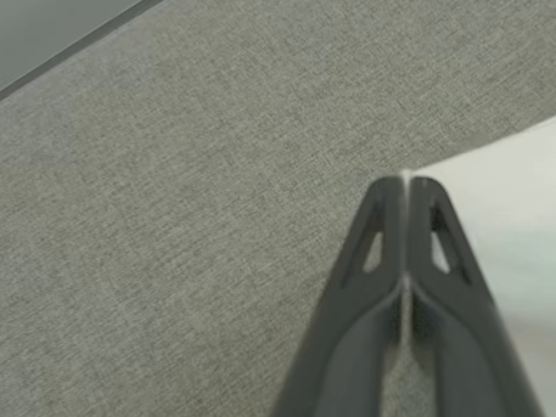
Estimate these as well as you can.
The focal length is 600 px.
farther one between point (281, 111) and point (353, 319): point (281, 111)
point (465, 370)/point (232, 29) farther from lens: point (232, 29)
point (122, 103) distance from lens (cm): 23
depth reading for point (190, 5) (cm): 25
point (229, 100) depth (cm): 22
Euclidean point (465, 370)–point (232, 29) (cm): 19
